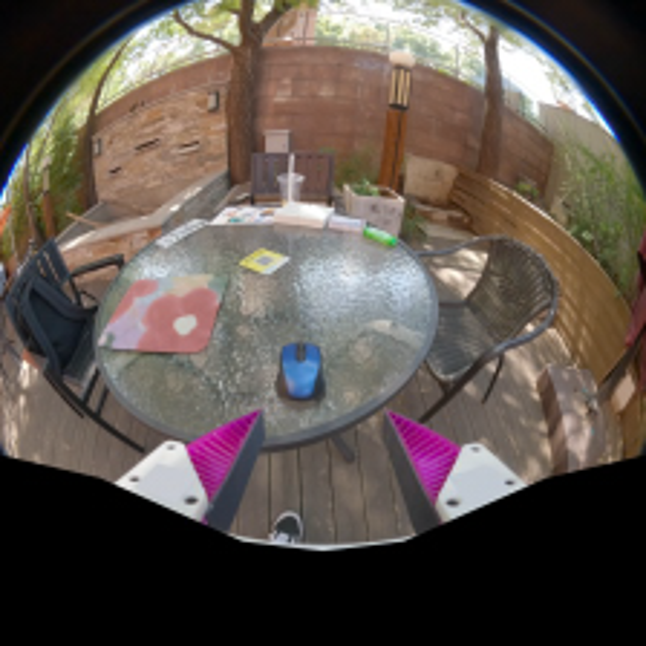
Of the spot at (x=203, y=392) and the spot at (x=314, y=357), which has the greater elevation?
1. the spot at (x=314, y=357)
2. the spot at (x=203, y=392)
1
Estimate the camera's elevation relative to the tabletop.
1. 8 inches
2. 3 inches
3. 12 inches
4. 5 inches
3
